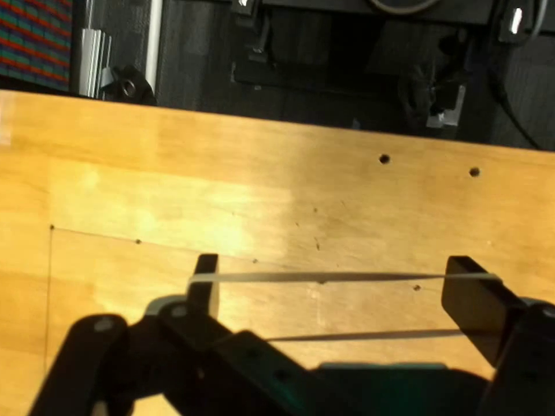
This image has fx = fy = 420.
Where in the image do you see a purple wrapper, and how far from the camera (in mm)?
I can't find the purple wrapper in this picture.
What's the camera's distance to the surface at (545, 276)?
About 400 mm.
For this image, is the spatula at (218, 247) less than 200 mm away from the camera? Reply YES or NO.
I can't find the spatula in this picture.
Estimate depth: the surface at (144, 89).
About 1336 mm.
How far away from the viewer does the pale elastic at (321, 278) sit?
About 422 mm.
